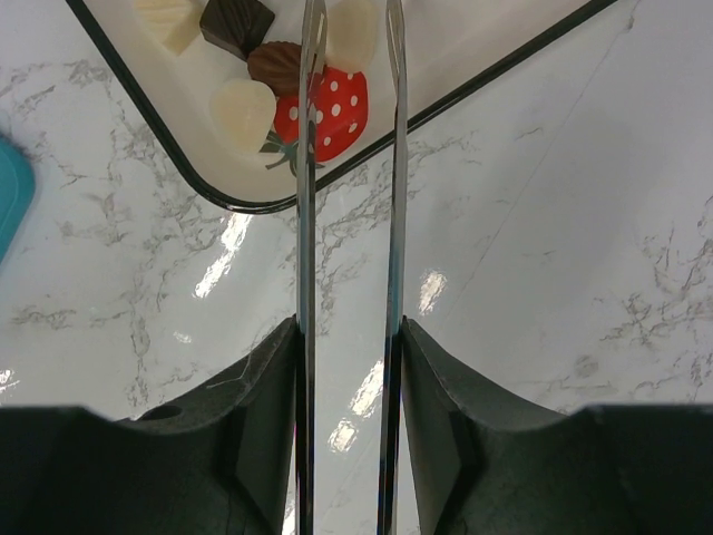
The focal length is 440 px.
Can you tell how far the spot at pixel (412, 404) is from the camera?
A. 0.11 meters
B. 0.07 meters
-> A
how far away is the spot at pixel (220, 89) from the spot at pixel (412, 404)
A. 0.17 meters
B. 1.16 meters
C. 0.61 meters
D. 0.32 meters
-> A
Quick check: how far is the spot at pixel (521, 353) from the spot at pixel (293, 114)?
A. 0.17 meters
B. 0.08 meters
C. 0.36 meters
-> A
What's the camera depth reading for the spot at pixel (543, 354)?
A. 0.24 meters
B. 0.71 meters
C. 0.41 meters
-> A
Which of the spot at pixel (232, 314) and the spot at pixel (220, 89) is at the greater distance from the camera?
A. the spot at pixel (232, 314)
B. the spot at pixel (220, 89)
-> A
